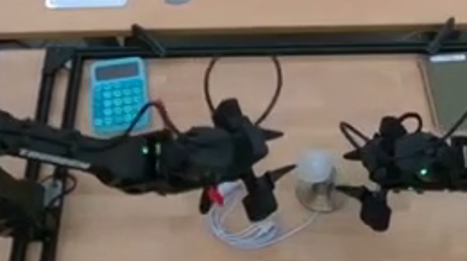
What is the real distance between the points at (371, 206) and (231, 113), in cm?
26.1
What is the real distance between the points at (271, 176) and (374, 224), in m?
0.190
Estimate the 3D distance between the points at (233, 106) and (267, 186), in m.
0.135
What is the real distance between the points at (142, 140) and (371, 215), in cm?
36.6
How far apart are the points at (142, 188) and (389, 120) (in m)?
0.422
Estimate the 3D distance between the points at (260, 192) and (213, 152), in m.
0.121
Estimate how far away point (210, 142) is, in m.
0.741
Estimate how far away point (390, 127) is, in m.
0.947
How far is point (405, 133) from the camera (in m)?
0.976
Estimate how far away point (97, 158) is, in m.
0.741
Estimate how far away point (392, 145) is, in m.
0.890
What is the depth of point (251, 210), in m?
0.841
